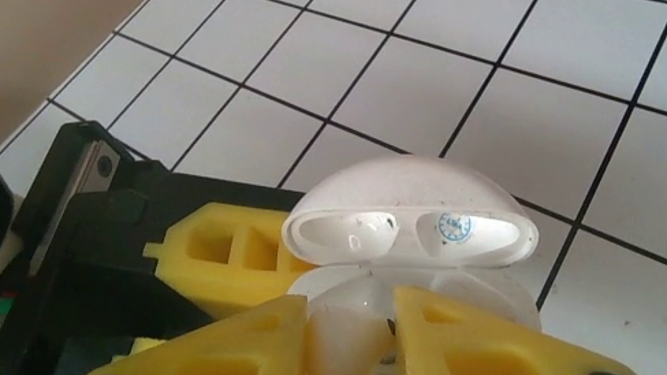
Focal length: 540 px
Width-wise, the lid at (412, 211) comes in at 2 cm.
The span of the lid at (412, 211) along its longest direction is 4 cm.
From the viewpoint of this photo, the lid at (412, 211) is 10 cm away.
